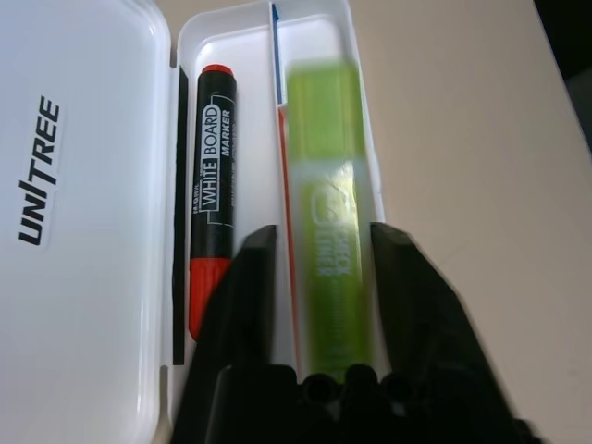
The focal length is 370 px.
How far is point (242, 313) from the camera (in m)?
0.080
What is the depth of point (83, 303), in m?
0.128
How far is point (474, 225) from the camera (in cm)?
14.7
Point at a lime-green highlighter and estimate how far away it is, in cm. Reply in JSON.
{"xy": [338, 290], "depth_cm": 12.4}
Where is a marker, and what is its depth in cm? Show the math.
Position in the image: (215, 171)
Edge pixels: (191, 202), (234, 203)
Apparent size = √((234 − 191)² + (203 − 202)²) = 43 px
Actual size ≈ 1.8 cm
Depth = focal length × actual size ÷ apparent size = 370 × 1.8 ÷ 43 = 15.5 cm
